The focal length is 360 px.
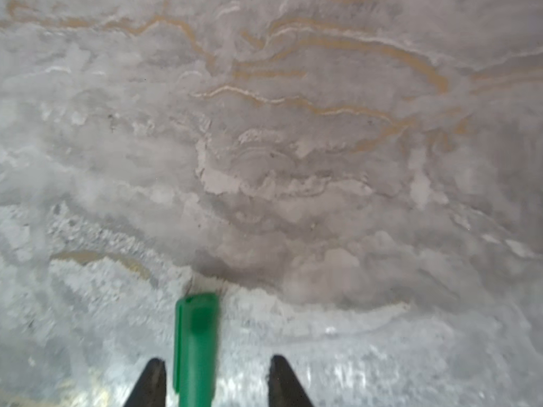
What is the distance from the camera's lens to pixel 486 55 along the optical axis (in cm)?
10.6

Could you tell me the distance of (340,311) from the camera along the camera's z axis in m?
0.121

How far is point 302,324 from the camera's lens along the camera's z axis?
12.2 cm

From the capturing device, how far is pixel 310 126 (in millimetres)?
110

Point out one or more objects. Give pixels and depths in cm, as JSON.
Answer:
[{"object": "green cap", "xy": [197, 358], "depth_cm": 11.4}]

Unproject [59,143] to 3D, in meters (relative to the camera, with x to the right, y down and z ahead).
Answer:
(-0.073, -0.019, 0.111)

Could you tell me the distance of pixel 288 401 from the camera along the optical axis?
8.2cm

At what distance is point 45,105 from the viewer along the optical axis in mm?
108

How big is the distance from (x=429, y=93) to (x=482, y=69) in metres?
0.015

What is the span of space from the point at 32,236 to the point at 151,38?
0.078 metres

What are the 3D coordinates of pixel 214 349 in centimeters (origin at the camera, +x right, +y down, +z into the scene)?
(-1.9, 4.4, 11.7)

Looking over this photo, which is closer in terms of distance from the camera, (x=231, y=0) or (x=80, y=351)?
(x=231, y=0)

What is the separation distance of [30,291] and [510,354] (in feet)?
0.524

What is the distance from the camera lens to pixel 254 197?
0.114m

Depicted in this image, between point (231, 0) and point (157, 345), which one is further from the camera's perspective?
point (157, 345)

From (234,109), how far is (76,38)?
56 millimetres

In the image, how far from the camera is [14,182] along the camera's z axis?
113 millimetres
